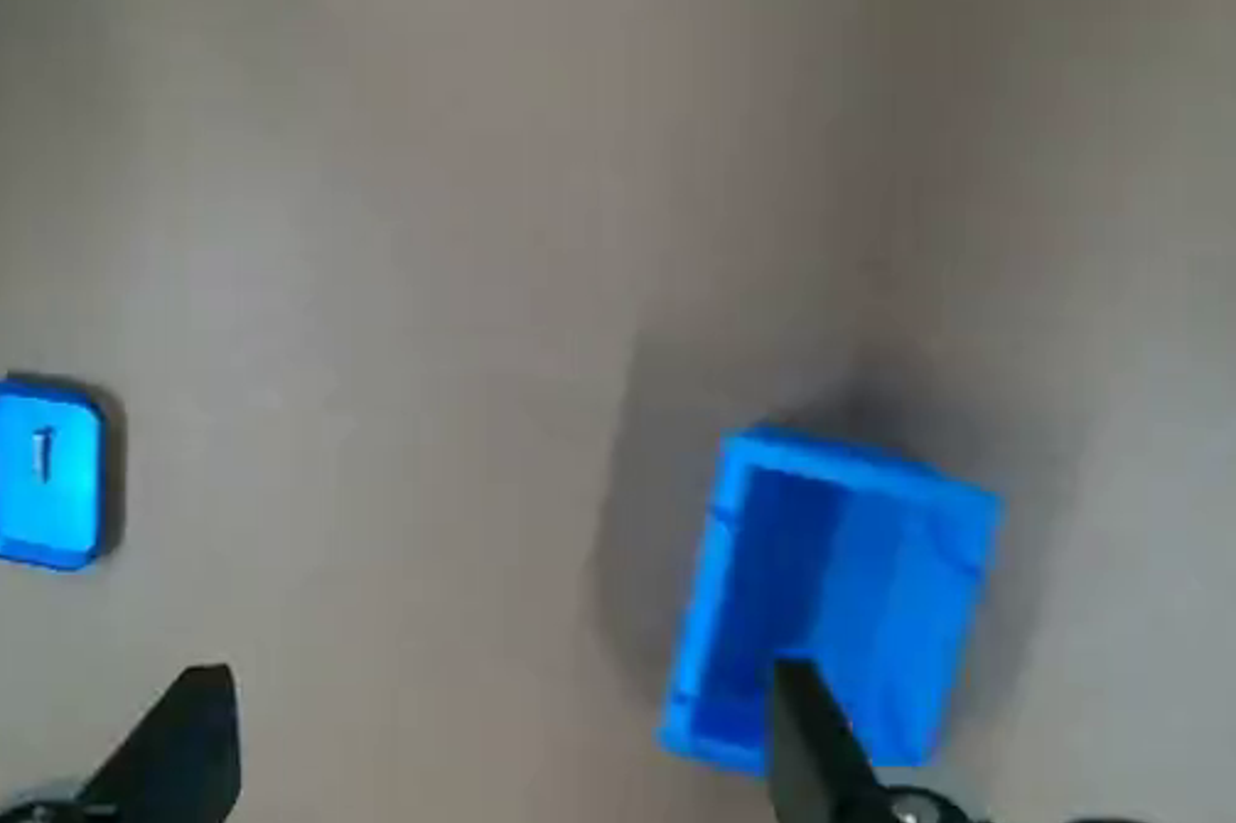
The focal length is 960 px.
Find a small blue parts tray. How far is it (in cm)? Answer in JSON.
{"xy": [844, 553], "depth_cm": 47.6}
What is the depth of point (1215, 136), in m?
0.418
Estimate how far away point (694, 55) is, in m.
0.456
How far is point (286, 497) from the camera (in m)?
0.536
